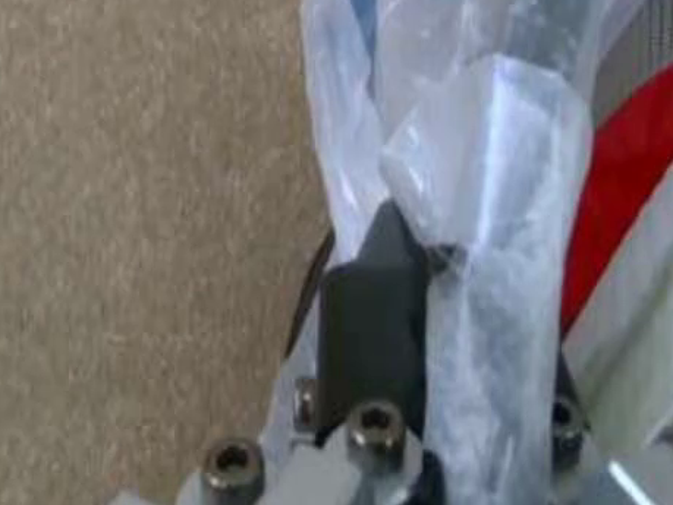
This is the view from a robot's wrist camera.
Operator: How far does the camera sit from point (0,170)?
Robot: about 41 cm
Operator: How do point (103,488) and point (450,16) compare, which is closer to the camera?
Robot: point (450,16)
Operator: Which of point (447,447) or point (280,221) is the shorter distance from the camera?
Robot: point (447,447)
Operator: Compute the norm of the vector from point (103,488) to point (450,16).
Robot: about 31 cm
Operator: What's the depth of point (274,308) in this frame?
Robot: about 42 cm
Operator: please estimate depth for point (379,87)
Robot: about 15 cm
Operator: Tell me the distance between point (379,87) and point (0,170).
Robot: about 33 cm
